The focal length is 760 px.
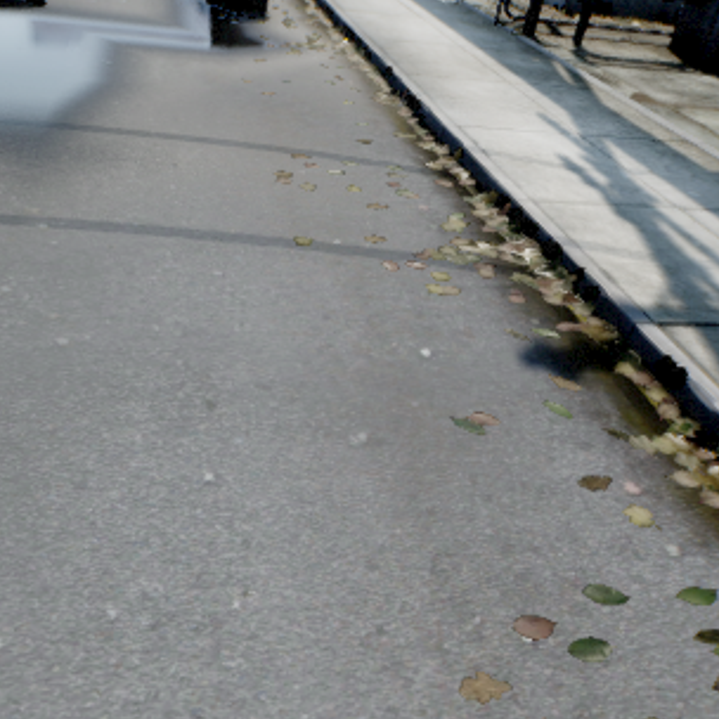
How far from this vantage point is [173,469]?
130 inches

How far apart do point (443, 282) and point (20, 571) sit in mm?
3384

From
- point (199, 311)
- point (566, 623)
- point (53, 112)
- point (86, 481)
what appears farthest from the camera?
point (53, 112)

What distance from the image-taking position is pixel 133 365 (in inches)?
154

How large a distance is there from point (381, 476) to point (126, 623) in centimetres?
134

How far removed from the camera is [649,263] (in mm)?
5538

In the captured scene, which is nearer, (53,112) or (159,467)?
(159,467)

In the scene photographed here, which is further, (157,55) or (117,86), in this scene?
(157,55)

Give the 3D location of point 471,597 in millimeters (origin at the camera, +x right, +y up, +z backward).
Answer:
(438, -947, -2982)

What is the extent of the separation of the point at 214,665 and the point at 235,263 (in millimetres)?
3016

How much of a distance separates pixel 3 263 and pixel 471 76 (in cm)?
681

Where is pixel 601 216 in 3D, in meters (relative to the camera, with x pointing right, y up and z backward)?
(1.90, 1.12, -6.19)

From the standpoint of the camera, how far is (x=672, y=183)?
719cm

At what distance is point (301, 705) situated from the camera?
97.1 inches

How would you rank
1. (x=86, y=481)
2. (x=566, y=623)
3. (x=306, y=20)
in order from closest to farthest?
(x=566, y=623), (x=86, y=481), (x=306, y=20)

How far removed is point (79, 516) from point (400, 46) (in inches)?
359

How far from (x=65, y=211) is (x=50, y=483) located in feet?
9.12

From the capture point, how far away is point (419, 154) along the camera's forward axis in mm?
7450

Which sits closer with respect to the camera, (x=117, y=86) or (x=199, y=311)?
(x=199, y=311)

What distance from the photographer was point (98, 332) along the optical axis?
410 cm

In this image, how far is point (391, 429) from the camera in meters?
3.80

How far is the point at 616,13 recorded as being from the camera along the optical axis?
15044mm

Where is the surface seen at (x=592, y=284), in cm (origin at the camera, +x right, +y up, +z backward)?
(154, 48, -519)
